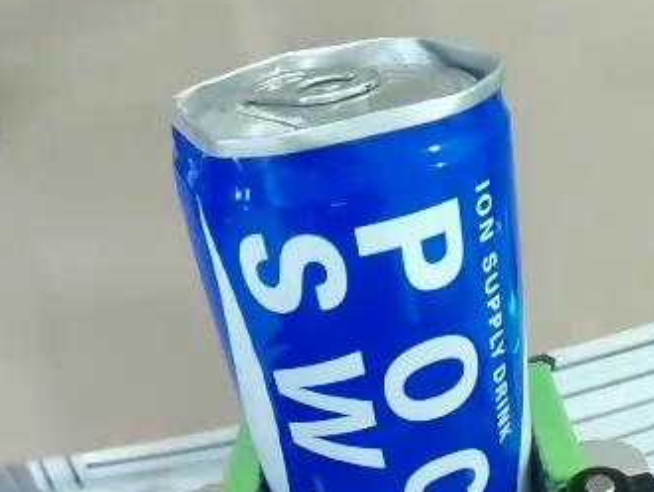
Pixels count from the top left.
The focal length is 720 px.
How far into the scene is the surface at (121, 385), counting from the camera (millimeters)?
441 mm.
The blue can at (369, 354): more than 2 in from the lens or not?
Yep.
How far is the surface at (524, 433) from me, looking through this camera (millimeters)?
117 mm.
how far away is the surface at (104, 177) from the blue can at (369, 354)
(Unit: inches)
13.2 in.
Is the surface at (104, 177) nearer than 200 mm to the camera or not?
Nope.
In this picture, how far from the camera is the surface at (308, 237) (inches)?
3.7 in.
